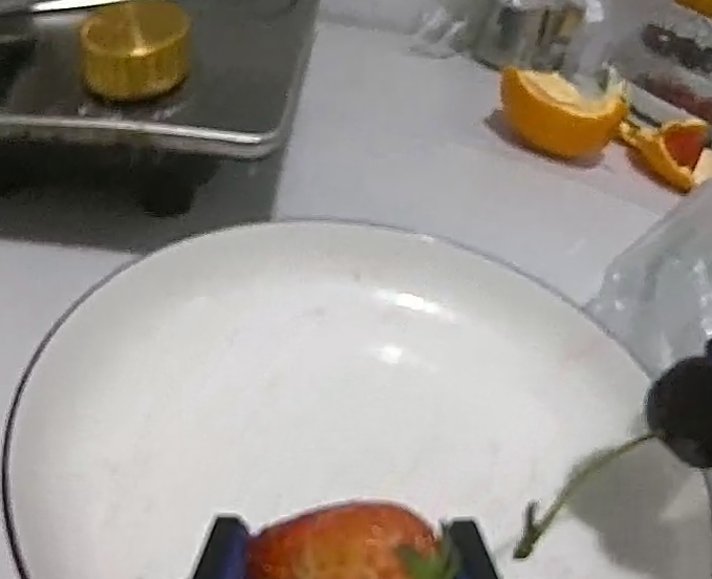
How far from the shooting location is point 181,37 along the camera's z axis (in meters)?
0.199

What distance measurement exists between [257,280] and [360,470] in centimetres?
7.4

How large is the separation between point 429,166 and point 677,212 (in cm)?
15.3

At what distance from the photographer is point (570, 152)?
41.3cm

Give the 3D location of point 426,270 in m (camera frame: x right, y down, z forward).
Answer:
(0.025, -0.007, 0.226)

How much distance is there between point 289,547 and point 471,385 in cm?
11.7

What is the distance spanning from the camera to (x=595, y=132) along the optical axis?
398 millimetres

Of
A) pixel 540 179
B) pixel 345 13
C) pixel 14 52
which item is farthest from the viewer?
pixel 345 13

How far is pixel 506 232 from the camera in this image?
1.056 feet

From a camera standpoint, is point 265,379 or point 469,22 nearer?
point 265,379

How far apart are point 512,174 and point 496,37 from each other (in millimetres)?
264

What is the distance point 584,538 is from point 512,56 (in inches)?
20.76

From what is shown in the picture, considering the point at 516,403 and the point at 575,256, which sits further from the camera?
the point at 575,256

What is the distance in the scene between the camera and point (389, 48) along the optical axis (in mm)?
584

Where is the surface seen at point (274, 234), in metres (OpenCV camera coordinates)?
(-0.027, -0.019, 0.215)

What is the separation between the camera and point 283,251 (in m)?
0.217

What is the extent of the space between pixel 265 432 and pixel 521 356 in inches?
3.59

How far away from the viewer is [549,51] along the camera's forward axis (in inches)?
22.73

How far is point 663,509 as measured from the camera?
158 mm

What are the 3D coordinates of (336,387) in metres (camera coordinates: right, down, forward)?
(-0.006, 0.030, 0.197)

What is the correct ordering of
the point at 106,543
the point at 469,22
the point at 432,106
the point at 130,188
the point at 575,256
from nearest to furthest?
the point at 106,543 → the point at 130,188 → the point at 575,256 → the point at 432,106 → the point at 469,22

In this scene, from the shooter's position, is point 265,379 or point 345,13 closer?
point 265,379

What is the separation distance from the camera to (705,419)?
0.404 feet
